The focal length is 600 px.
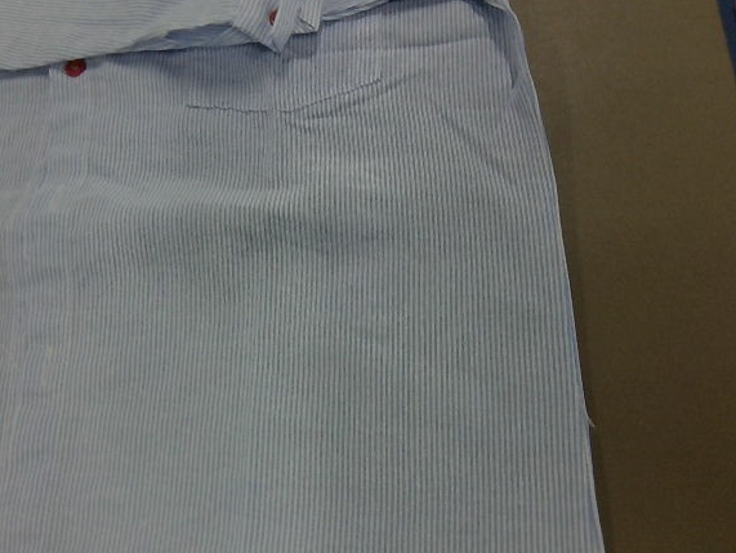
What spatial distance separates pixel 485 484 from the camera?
27.0 centimetres

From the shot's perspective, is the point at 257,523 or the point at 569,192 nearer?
the point at 257,523

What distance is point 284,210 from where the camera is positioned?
0.306m

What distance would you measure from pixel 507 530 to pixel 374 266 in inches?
5.34

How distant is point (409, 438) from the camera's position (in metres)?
0.279

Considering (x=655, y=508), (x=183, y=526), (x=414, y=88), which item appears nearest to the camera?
(x=655, y=508)

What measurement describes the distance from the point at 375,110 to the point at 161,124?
0.123 m

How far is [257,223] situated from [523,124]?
147mm

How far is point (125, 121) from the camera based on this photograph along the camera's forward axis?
0.340 metres

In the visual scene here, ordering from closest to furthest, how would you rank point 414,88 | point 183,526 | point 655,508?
point 655,508, point 183,526, point 414,88

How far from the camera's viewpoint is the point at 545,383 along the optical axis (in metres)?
0.277

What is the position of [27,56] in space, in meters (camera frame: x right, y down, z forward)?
(-0.205, -0.133, 0.354)

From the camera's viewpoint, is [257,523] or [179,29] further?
[179,29]

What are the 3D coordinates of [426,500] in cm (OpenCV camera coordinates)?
(2.6, 10.2, 27.2)

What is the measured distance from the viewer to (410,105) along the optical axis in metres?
0.320

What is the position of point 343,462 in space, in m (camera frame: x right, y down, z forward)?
(-0.012, 0.087, 0.281)

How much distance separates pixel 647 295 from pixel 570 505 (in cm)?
10.3

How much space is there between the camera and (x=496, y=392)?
279 millimetres

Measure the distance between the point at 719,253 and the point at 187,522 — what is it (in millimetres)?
282

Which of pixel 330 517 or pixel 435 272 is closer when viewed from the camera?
pixel 330 517

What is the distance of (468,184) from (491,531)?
0.164 m

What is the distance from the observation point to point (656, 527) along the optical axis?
0.850ft

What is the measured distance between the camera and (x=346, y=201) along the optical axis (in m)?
0.305
